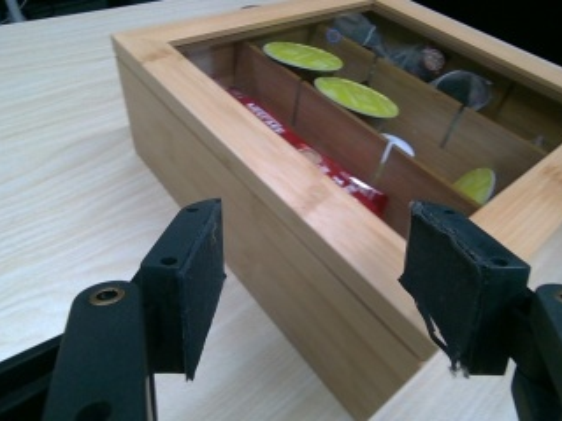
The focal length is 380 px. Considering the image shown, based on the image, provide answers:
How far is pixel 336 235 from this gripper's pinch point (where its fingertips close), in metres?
0.022

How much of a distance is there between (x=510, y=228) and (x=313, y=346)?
96 mm

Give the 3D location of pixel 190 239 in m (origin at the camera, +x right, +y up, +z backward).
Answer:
(-0.019, -0.006, -0.082)

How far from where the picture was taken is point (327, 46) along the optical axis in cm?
28.5

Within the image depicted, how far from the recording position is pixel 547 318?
6.2cm

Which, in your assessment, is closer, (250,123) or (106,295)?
(106,295)

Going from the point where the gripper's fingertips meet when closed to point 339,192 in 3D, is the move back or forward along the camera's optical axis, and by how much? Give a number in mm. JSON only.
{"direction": "forward", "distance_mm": 35}

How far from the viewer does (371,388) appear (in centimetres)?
14.8

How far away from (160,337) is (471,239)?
6.6 cm

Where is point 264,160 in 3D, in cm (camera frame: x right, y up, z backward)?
(-0.7, 2.0, -15.6)

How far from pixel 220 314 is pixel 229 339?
1.4 centimetres

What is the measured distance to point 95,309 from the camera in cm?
6.4

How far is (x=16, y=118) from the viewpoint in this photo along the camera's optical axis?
0.959ft

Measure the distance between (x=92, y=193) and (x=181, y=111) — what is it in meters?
0.106

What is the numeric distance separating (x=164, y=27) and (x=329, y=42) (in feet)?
0.392

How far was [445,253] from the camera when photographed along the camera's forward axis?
0.082 m

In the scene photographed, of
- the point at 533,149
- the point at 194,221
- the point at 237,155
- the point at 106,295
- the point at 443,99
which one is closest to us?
the point at 106,295

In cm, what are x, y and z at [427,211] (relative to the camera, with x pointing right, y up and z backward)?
(3.6, 0.0, -9.2)

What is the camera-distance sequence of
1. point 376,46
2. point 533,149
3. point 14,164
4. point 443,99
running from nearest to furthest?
point 533,149, point 443,99, point 14,164, point 376,46

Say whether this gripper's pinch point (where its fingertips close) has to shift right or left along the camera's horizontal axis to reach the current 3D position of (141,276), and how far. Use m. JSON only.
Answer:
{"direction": "left", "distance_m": 0.038}

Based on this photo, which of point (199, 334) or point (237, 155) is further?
point (237, 155)

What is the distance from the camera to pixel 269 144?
6.43 inches

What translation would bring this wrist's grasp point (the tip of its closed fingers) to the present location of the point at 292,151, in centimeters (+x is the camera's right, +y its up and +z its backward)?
(-0.6, 3.1, -4.9)

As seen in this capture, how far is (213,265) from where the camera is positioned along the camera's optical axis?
0.302 feet

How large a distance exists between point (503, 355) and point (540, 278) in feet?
0.670

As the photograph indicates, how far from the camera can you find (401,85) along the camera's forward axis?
0.251m

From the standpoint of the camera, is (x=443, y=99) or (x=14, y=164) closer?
(x=443, y=99)
